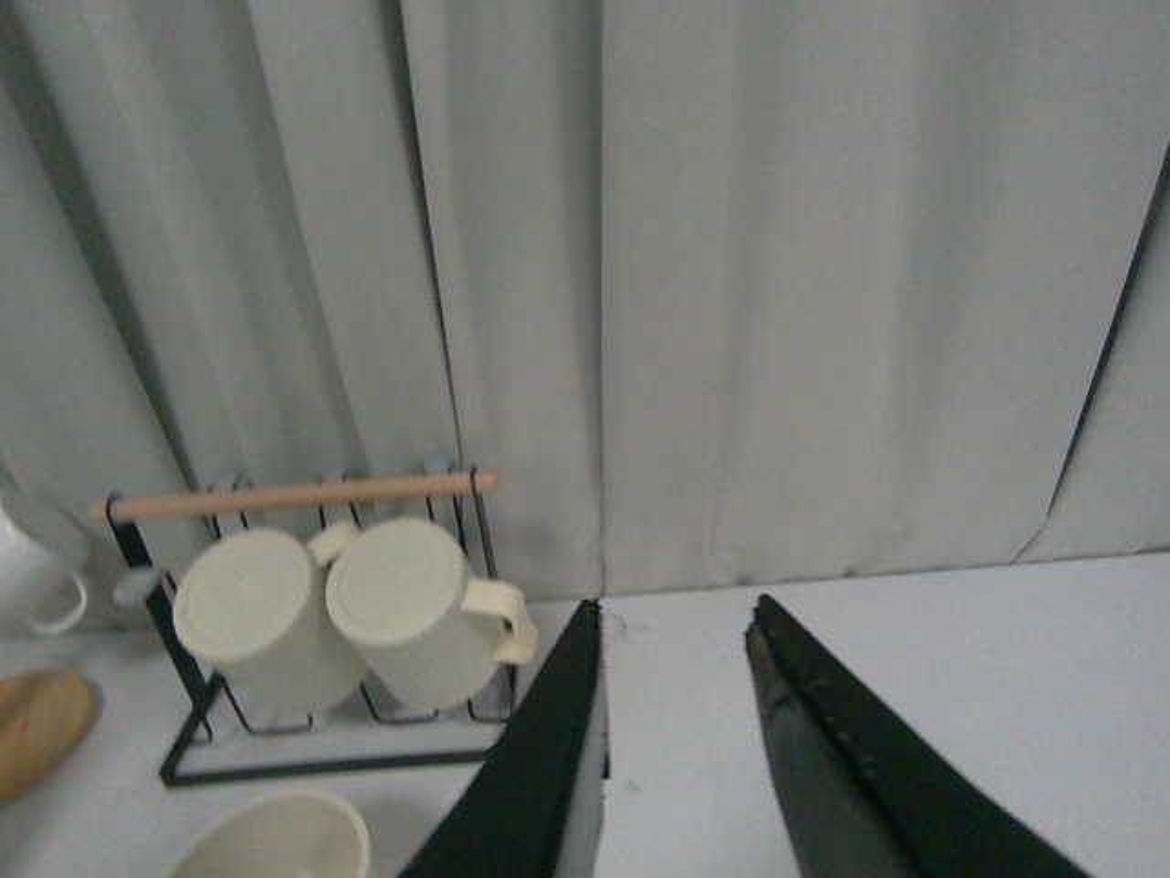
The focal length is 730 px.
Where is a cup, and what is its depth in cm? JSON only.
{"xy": [432, 630], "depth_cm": 36.9}
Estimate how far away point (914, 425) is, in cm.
49.8
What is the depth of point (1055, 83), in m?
0.382
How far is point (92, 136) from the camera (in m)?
0.391
